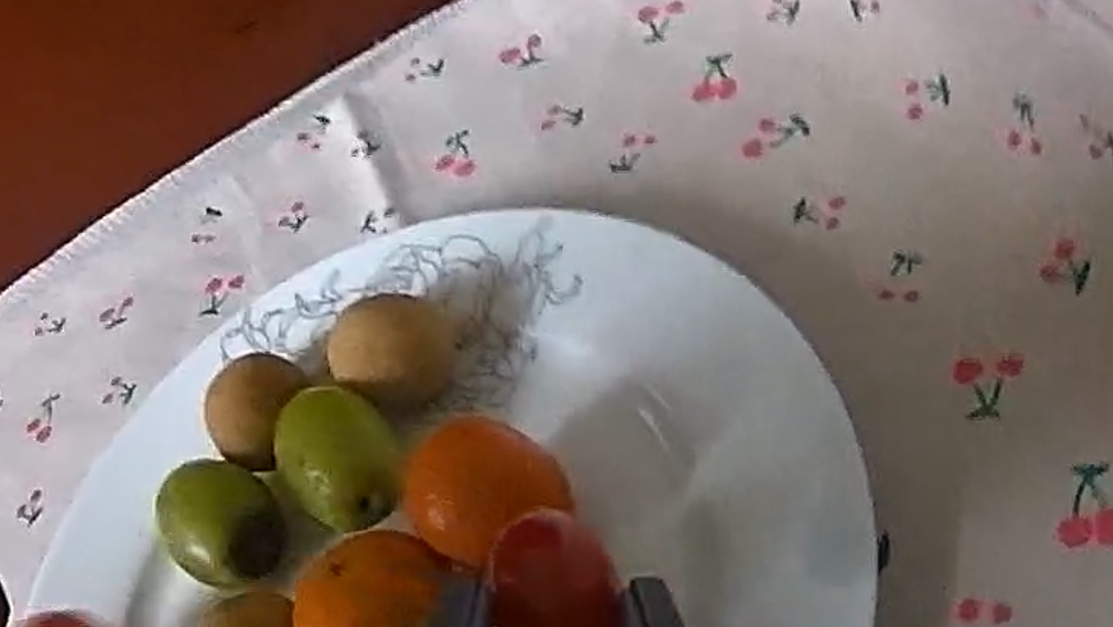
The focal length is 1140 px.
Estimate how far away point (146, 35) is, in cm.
33.7
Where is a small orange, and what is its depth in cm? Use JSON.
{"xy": [473, 478], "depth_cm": 21.0}
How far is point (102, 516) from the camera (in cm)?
27.7
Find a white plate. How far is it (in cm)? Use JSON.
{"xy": [701, 437], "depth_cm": 22.5}
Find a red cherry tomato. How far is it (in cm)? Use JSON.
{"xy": [549, 574], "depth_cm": 13.8}
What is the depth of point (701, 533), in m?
0.21
